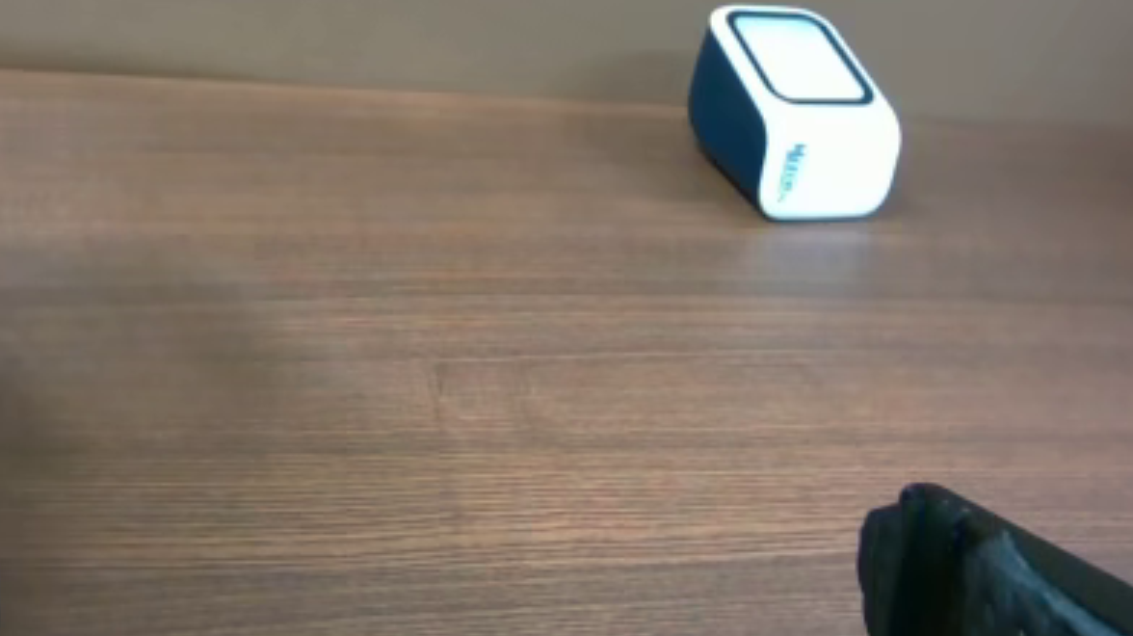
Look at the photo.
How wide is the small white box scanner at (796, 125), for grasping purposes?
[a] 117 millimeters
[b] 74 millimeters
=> a
